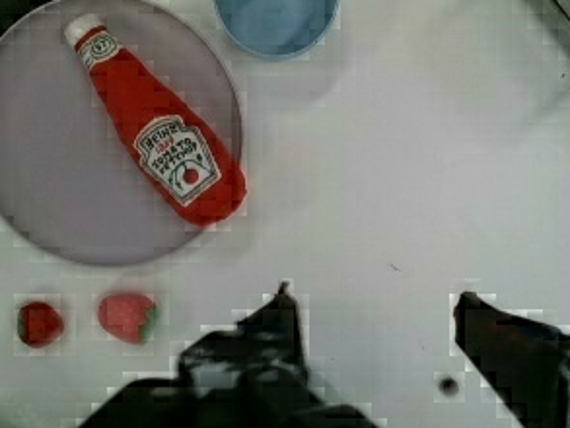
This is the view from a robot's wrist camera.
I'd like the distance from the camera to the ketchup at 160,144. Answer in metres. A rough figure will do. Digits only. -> 0.49
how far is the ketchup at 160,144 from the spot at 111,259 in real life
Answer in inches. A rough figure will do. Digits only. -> 5
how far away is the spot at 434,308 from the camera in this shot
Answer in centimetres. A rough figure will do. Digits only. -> 57
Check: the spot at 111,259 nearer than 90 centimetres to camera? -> yes
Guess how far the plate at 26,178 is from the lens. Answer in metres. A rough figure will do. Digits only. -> 0.55
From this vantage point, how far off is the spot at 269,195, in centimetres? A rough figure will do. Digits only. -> 56
